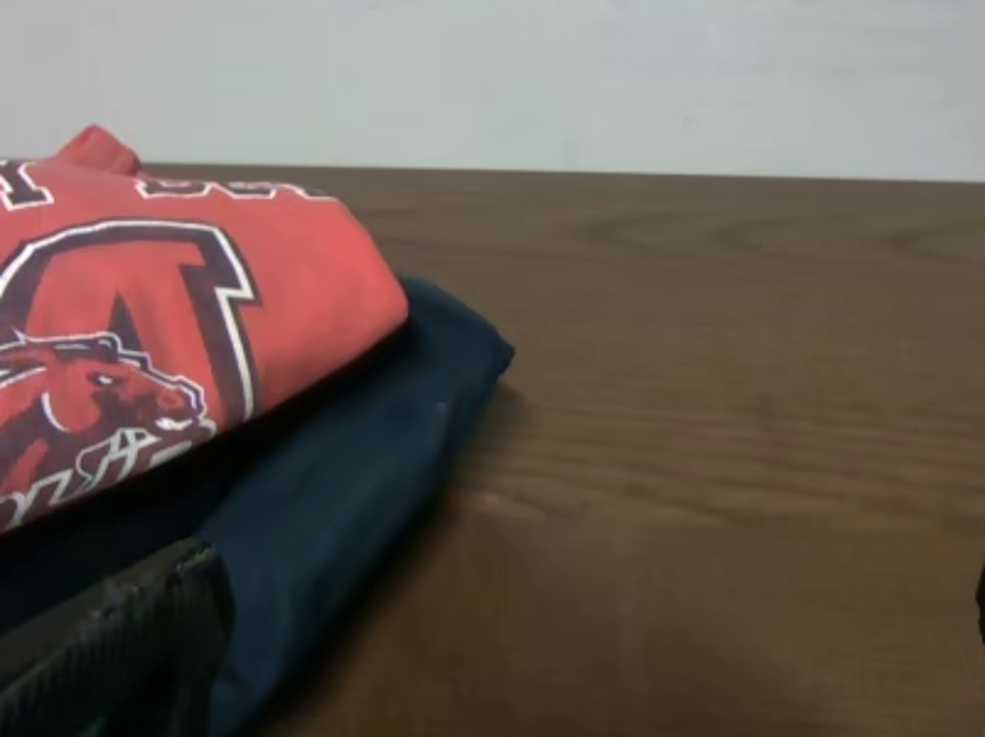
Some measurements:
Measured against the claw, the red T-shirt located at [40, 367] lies left.
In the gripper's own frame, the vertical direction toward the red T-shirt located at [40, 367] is down.
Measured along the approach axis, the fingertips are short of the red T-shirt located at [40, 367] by 91 mm.
